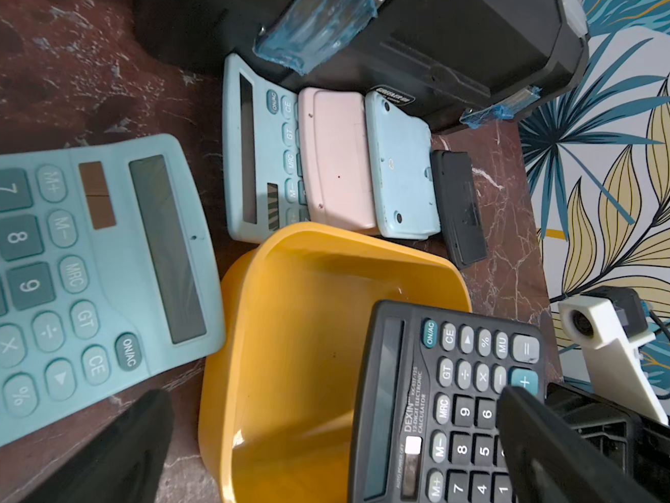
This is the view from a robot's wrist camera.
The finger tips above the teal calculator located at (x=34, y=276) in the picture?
no
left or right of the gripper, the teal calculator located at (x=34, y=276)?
left
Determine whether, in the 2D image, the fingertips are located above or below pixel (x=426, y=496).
above
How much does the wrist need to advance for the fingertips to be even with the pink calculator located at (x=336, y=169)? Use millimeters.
205
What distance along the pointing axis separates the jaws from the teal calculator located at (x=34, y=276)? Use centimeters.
6.7
